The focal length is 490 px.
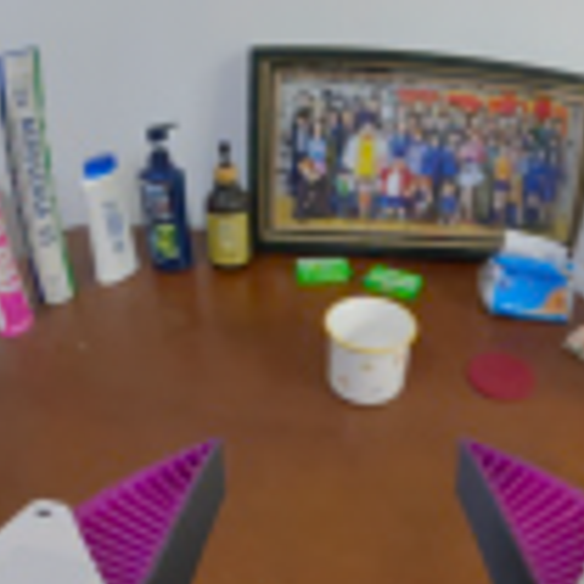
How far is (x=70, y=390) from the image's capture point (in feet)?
1.83

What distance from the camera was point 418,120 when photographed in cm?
73.7

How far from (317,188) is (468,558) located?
0.60 metres

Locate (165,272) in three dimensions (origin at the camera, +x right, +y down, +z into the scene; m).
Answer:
(-0.208, -0.030, 0.789)

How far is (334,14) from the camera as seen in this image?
0.71 m

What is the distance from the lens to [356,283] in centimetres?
76.1

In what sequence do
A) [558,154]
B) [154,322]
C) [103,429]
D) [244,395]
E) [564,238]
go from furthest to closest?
[564,238], [558,154], [154,322], [244,395], [103,429]

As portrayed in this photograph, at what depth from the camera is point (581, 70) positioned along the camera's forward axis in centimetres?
69.6

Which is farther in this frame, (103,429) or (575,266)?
(575,266)

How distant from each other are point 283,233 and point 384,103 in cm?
27.4

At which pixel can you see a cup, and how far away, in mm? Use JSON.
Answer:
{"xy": [373, 350], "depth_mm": 493}

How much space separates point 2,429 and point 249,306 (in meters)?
0.39

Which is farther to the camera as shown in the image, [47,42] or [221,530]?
[47,42]

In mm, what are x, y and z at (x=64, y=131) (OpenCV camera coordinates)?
(-455, -303, 854)

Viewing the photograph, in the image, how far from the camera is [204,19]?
0.73 metres

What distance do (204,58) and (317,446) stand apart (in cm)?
64.6

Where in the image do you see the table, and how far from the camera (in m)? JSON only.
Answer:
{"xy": [306, 502], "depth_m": 0.438}

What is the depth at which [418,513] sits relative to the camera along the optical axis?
0.42 m

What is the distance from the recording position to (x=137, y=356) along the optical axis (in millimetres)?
616
